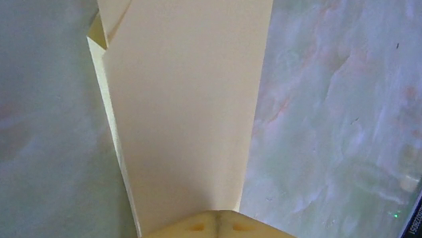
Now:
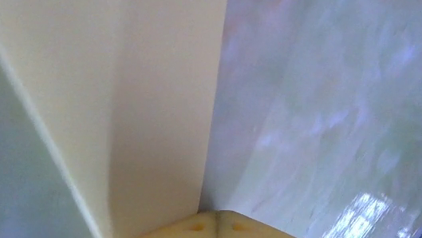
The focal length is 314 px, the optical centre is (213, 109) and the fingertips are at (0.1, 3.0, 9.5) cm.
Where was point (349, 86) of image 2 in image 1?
[320, 171]
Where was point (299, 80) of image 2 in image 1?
[287, 171]
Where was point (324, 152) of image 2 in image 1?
[304, 225]
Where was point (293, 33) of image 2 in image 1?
[284, 138]
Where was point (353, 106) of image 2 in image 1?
[324, 185]
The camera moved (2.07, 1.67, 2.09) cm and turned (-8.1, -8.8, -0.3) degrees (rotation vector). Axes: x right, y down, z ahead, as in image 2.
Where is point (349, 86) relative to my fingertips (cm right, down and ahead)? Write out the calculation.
Same point in image 1: (320, 171)
Lens distortion: small
Without the rotation = (320, 171) rotated by (8.1, 8.8, 0.3) degrees = (374, 129)
Shift in y = 129 - 86 = 43 px
Pixels from centre = 129 - 109 = 20 px
Depth = (focal length * move down - pixels from centre * move ahead) / shift = (314 * 1.67 - 20 * 2.09) / 43 = (524.38 - 41.8) / 43 = 482.58 / 43 = 11.2 cm
Right of the camera = (x - centre x) * depth / focal length = (349 - 213) * 11.2 / 314 = 4.9 cm
Down from the camera = (y - centre y) * depth / focal length = (86 - 109) * 11.2 / 314 = -0.8 cm
Offset = (right, down, depth) - fingertips = (4.9, -0.8, 11.2) - (0.1, 3.0, 9.5) = (4.8, -3.8, 1.7) cm
Between the fingers? no
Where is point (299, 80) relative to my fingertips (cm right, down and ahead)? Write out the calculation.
Same point in image 1: (287, 171)
Lens distortion: small
Without the rotation = (287, 171) rotated by (8.1, 8.8, 0.3) degrees = (338, 128)
Shift in y = 128 - 80 = 48 px
Pixels from centre = 128 - 109 = 19 px
Depth = (focal length * move down - pixels from centre * move ahead) / shift = (314 * 1.67 - 19 * 2.09) / 48 = (524.38 - 39.71) / 48 = 484.67 / 48 = 10.1 cm
Right of the camera = (x - centre x) * depth / focal length = (299 - 213) * 10.1 / 314 = 2.8 cm
Down from the camera = (y - centre y) * depth / focal length = (80 - 109) * 10.1 / 314 = -0.9 cm
Offset = (right, down, depth) - fingertips = (2.8, -0.9, 10.1) - (0.1, 3.0, 9.5) = (2.7, -3.9, 0.6) cm
Between the fingers? no
